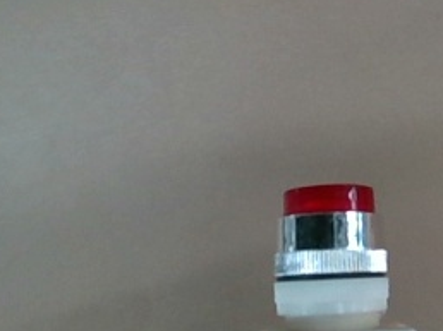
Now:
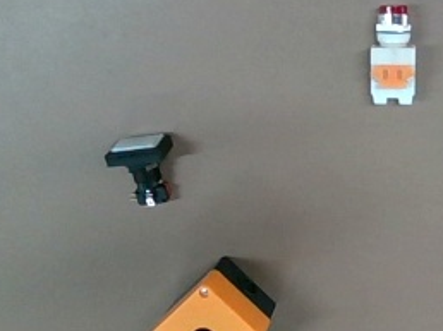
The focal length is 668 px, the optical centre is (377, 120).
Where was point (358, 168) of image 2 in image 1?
out of view
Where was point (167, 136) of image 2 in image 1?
out of view
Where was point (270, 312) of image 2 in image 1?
out of view
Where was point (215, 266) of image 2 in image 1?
out of view
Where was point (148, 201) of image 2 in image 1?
out of view
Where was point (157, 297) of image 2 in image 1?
out of view
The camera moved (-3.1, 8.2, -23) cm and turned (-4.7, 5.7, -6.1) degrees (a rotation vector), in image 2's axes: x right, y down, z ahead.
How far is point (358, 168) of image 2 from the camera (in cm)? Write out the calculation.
Same point in image 1: out of view, so can't triangulate
Depth by eye ≈ 60.1 cm
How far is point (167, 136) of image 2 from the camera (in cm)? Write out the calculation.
Same point in image 1: out of view, so can't triangulate
Depth by eye ≈ 59.5 cm
